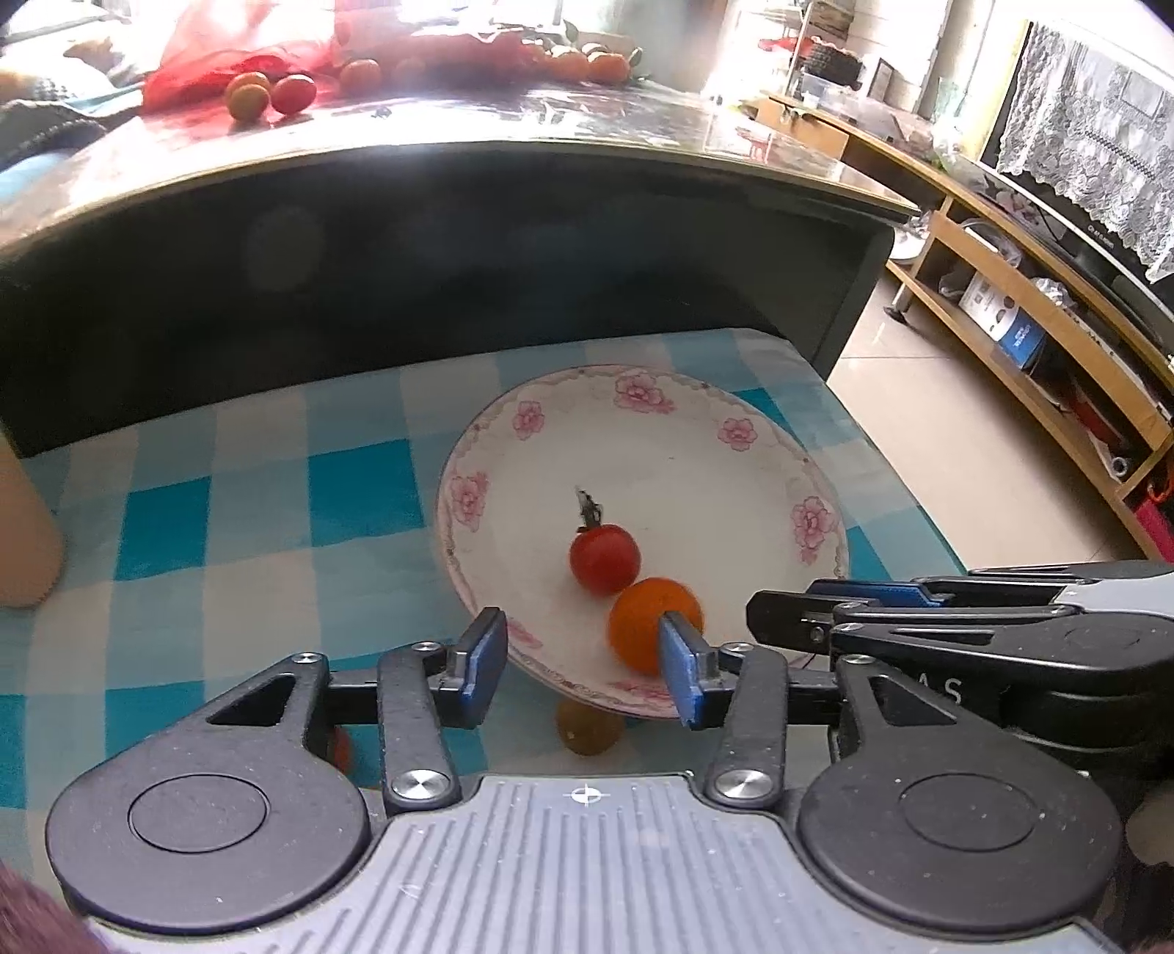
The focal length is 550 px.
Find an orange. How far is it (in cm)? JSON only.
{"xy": [633, 621], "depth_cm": 20.1}
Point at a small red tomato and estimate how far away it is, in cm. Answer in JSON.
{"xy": [605, 555], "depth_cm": 22.2}
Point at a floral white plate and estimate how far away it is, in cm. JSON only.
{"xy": [727, 508], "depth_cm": 27.2}
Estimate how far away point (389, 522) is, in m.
0.249
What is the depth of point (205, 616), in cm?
19.9
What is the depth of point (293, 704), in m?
0.076
